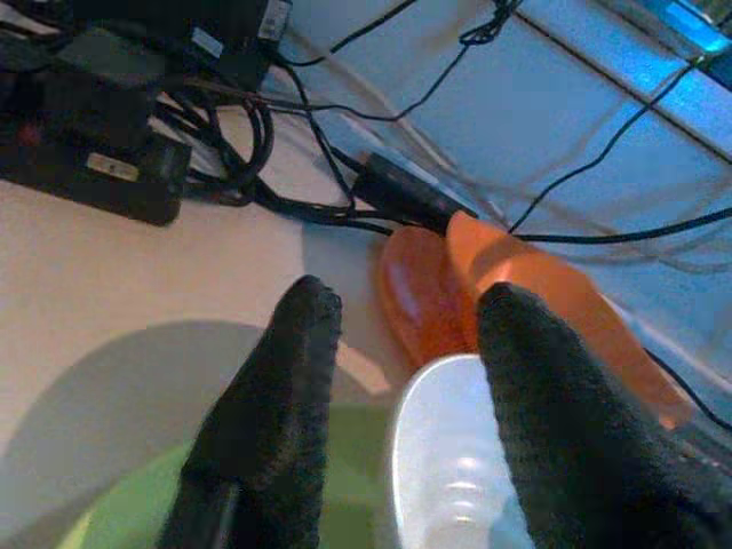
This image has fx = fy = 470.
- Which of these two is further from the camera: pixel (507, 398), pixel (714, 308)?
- Pixel (714, 308)
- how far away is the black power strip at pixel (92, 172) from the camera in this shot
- Approximately 243 millimetres
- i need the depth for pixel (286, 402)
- Approximately 63 millimetres
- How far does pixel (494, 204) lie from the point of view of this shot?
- Approximately 474 millimetres
